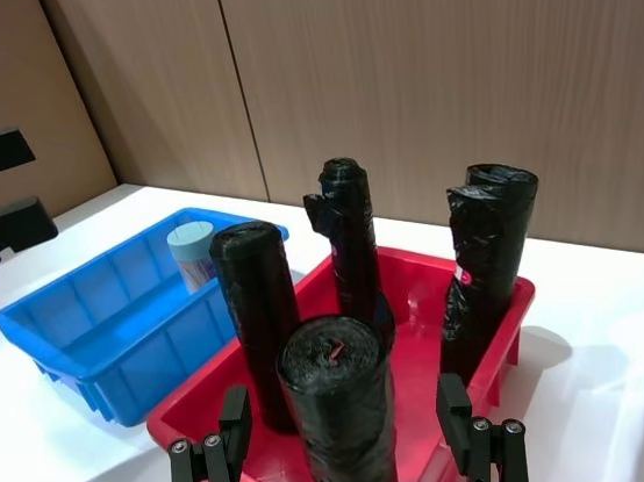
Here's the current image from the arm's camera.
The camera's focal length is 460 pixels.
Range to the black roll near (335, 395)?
16.4 cm.

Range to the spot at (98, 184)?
88.1 cm.

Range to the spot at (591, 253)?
48.0 cm.

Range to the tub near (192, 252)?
46.8 cm.

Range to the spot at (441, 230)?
57.1 cm.

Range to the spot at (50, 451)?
37.1 cm.

